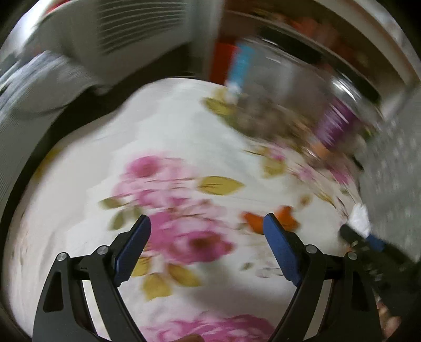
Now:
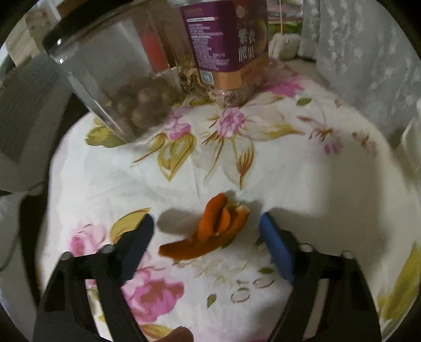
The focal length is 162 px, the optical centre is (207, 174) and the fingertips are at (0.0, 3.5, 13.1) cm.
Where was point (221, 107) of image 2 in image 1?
[306, 162]
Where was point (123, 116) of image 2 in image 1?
[253, 116]
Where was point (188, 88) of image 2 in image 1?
[294, 134]
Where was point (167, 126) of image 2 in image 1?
[272, 147]
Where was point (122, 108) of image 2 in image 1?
[256, 111]
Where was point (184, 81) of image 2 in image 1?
[295, 129]
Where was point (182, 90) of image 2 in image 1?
[290, 132]
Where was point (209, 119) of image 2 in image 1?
[297, 163]
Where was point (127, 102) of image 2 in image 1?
[261, 110]
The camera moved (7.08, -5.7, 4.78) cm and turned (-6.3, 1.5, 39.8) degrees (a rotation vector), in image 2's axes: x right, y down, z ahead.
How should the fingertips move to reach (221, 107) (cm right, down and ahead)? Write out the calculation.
In image 1: (306, 162)
Lens distortion: too large to triangulate
Depth by eye ≈ 15.1 cm
Right of the camera ≈ 1.4 cm
Down from the camera ≈ -6.6 cm
From the fingertips = (right, down, depth) − fingertips = (1.4, -6.6, 15.1) − (0.0, 3.5, 13.1) = (1.4, -10.1, 2.0) cm
Between the fingers? no
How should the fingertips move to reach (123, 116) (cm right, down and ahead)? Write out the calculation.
In image 1: (253, 116)
Lens distortion: too large to triangulate
Depth by eye ≈ 15.5 cm
Right of the camera ≈ -9.4 cm
Down from the camera ≈ -6.5 cm
From the fingertips = (right, down, depth) − fingertips = (-9.4, -6.5, 15.5) − (0.0, 3.5, 13.1) = (-9.4, -10.0, 2.4) cm
Between the fingers? no
